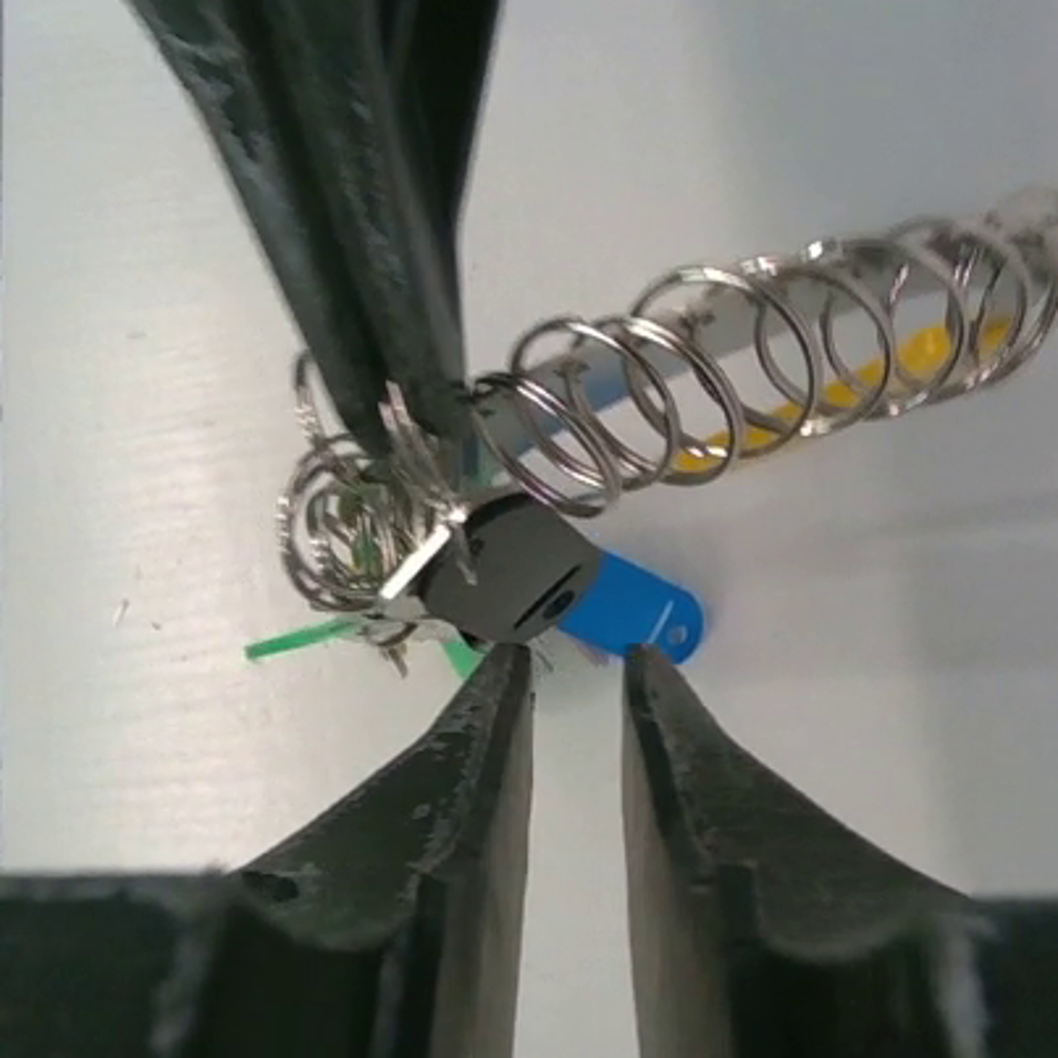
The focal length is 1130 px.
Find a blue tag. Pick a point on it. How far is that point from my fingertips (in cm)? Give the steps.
Where the fingertips would meet: pixel (573, 669), depth ≈ 14.9 cm
Blue tag: pixel (636, 610), depth ≈ 26.8 cm
Ahead = object depth - fingertip depth = 26.8 - 14.9 = 11.9 cm
Right of the fingertips ≈ 1.3 cm
Down from the fingertips ≈ 0.0 cm
Straight-line distance = sqrt(ahead^2 + right^2 + down^2) = sqrt(11.9^2 + 1.3^2 + 0.0^2) = 12.0 cm
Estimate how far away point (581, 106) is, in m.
0.315
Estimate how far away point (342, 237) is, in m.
0.118
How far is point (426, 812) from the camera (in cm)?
9.0
